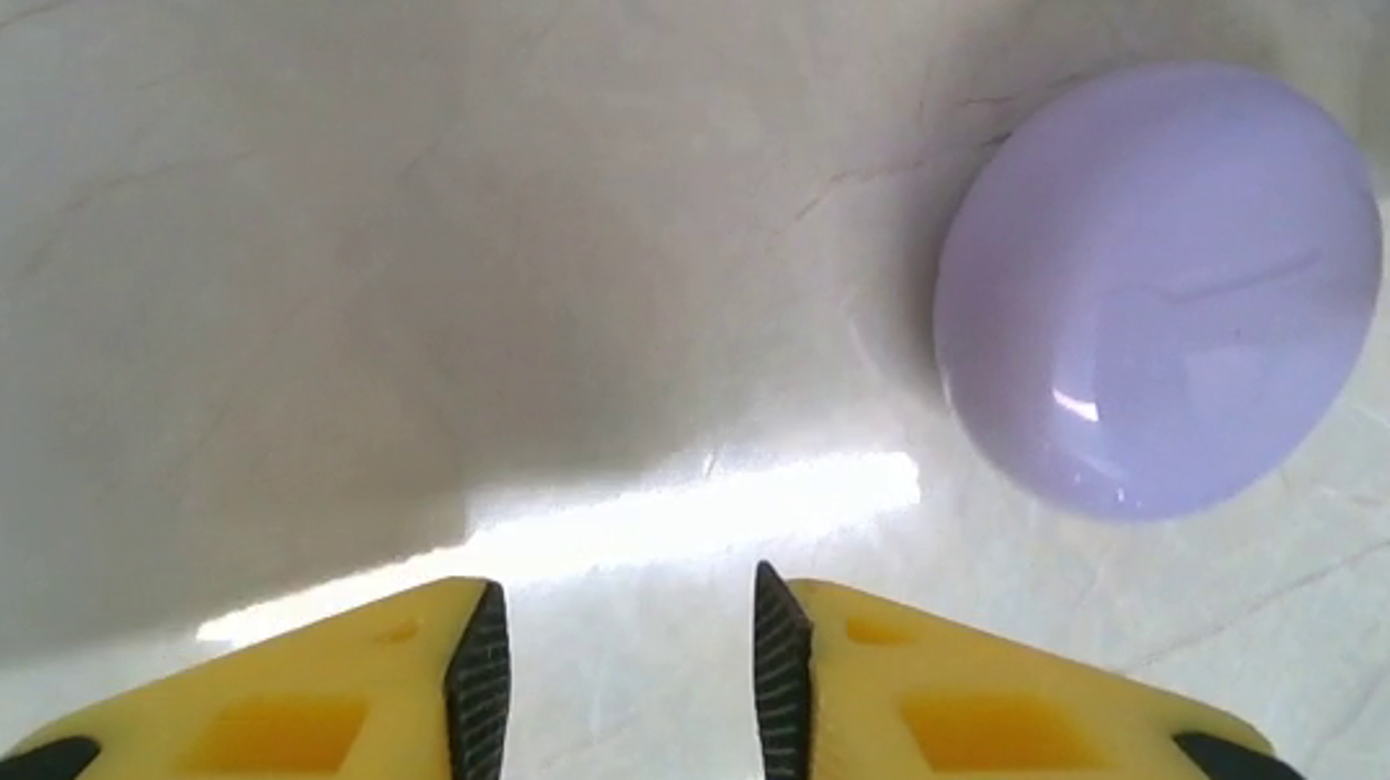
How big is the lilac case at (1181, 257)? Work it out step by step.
True size ~ 4.8 cm
Endpoints: (1007, 474), (1308, 99)
Size in the image = sqrt((1308 - 1007)**2 + (474 - 99)**2) = 481 px
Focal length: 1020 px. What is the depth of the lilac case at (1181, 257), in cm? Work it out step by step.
Distance from the camera = focal length * true size / size in the image = 1020 * 4.8 / 481 = 10.2 cm
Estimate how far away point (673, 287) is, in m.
0.103
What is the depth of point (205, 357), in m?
0.092
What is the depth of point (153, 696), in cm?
6.8
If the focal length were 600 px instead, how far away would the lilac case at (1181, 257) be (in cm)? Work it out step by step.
Distance from the camera = focal length * true size / size in the image = 600 * 4.8 / 481 = 6.0 cm
